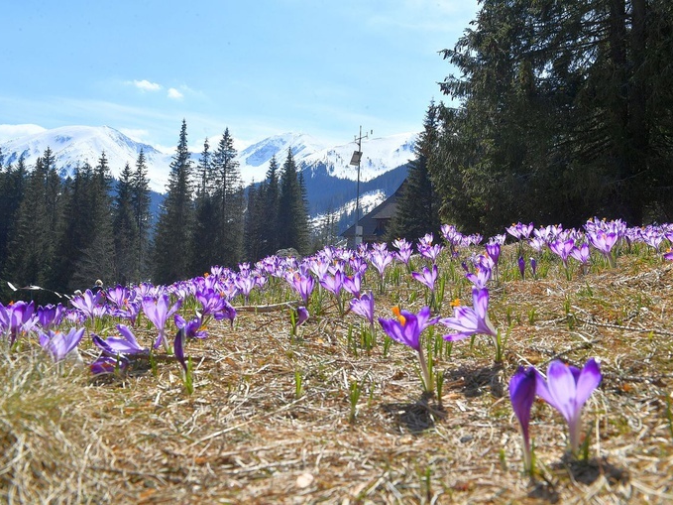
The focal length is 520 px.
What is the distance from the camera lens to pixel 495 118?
13733 millimetres

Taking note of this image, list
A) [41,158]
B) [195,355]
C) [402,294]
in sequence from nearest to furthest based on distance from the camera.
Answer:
[195,355] → [402,294] → [41,158]

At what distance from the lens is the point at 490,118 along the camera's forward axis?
13983 millimetres

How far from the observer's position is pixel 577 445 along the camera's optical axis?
1147 mm

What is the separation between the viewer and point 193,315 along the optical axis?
3.54m

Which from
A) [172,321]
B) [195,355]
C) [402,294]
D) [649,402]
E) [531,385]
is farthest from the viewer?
[402,294]

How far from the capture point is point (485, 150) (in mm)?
14857

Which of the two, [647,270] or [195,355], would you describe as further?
[647,270]

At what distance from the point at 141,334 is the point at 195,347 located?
0.69 metres

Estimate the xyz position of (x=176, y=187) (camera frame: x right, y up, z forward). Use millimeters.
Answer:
(-14963, 6135, 48524)

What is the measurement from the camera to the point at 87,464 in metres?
1.19

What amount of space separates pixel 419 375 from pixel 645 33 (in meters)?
13.3

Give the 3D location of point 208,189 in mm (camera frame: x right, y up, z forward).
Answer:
(-13699, 6798, 55418)

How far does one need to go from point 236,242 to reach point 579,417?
4984 cm

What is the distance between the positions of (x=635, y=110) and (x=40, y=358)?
13755mm

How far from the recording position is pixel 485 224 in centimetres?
1495

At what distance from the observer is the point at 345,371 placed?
1.95 metres

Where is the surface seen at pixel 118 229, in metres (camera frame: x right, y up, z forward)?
(-23.71, 2.48, 56.33)

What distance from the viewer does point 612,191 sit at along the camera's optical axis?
12101 mm

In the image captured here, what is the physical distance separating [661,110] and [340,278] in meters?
12.3

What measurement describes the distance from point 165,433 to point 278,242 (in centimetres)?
5740

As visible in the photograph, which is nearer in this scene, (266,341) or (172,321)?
(266,341)

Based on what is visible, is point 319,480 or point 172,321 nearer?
point 319,480
